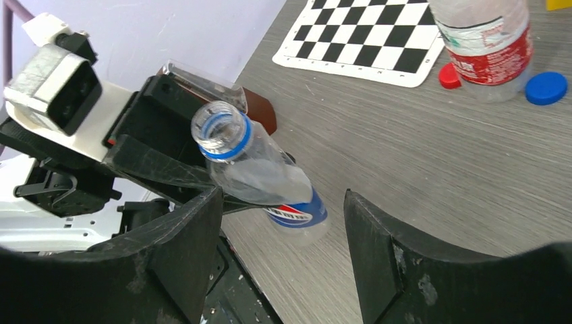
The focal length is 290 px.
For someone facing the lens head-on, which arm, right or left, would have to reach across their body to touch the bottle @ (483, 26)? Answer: right
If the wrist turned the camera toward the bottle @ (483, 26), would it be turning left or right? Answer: right
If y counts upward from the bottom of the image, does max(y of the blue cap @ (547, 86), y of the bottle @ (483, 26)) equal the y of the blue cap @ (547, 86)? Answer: no
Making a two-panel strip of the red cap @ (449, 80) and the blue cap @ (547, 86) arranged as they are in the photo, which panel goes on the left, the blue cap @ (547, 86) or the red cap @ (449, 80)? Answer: the red cap
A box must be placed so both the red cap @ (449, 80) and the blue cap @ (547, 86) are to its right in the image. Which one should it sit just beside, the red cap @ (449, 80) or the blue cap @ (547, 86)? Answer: the red cap
